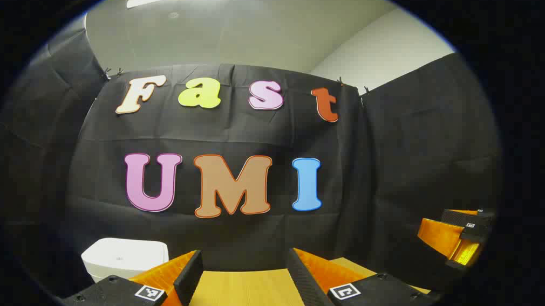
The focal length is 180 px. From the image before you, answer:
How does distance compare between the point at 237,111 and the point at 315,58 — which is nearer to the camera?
the point at 237,111

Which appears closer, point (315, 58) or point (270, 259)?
point (270, 259)

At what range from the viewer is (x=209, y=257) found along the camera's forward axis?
22.79 inches

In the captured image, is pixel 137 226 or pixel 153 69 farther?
pixel 153 69

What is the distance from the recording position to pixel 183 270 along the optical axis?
83mm

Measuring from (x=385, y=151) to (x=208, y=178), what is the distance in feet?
2.690

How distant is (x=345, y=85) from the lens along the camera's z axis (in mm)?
915

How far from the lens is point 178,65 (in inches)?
32.38

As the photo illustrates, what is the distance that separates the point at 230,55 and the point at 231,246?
7.161 feet

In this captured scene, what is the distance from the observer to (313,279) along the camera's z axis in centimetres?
8.1

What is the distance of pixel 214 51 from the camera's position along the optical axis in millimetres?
1643

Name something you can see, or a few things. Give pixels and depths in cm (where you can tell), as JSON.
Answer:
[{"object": "closed bin", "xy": [124, 258]}, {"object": "desk", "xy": [262, 298], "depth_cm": 39.2}]

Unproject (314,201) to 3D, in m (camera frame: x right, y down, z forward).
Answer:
(0.199, 0.243, 0.735)

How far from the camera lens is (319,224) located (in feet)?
2.321

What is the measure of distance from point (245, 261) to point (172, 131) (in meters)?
0.762

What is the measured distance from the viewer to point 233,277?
0.542m

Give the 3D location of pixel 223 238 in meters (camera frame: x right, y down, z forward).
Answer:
(-0.198, 0.410, 0.616)

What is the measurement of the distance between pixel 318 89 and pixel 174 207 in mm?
1013
